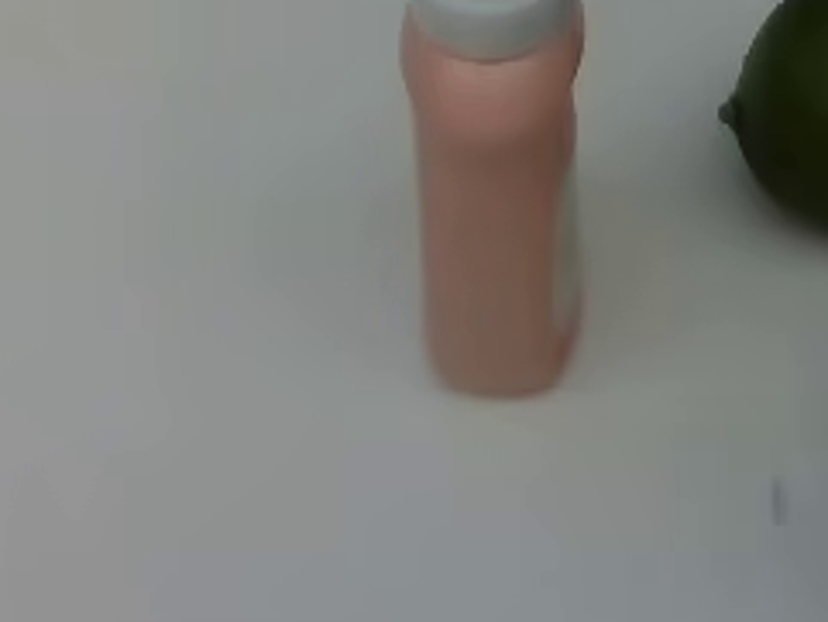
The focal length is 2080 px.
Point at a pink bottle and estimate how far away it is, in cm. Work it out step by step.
Pixel: (493, 159)
Endpoints: (417, 147), (575, 147)
Apparent size = 575 - 417 = 158 px
True size: about 2.9 cm
Depth = focal length * true size / apparent size = 2080 * 2.9 / 158 = 38.2 cm
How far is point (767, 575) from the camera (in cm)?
41.2
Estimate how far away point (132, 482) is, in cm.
42.3
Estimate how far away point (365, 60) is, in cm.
49.6
